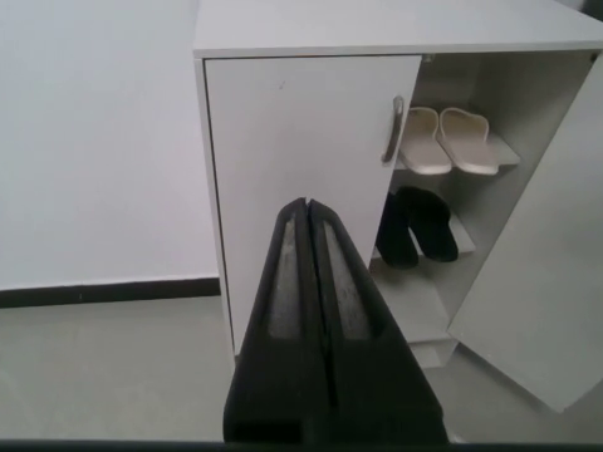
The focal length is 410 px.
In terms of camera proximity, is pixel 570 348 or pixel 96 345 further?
pixel 96 345

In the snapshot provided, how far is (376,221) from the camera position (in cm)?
66.4

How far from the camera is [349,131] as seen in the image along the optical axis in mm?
534

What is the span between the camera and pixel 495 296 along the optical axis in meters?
0.841

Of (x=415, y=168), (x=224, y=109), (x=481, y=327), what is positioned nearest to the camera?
(x=224, y=109)

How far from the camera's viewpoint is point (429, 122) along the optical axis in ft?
2.405

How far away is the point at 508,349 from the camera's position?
2.902 feet

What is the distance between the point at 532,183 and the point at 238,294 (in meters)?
0.518

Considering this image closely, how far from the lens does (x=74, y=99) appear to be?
737 millimetres

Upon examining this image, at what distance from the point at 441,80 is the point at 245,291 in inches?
22.57

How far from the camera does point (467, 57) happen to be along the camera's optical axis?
2.676ft

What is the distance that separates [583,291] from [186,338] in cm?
87.9

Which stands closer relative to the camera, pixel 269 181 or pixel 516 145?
pixel 269 181

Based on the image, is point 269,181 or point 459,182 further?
point 459,182

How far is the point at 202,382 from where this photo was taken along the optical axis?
99.9 centimetres

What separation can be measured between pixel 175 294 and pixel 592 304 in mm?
947

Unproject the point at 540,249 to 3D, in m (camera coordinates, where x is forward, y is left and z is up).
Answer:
(0.732, -0.412, -0.041)

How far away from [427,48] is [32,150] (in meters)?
0.757

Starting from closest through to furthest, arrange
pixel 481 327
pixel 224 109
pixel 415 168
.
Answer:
pixel 224 109, pixel 415 168, pixel 481 327

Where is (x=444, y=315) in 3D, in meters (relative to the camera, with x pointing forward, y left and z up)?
(1.025, -0.347, -0.221)

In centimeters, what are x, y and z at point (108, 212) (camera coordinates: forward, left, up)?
(92.3, 44.9, 3.1)

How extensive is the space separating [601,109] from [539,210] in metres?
0.179

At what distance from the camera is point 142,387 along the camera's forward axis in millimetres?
977
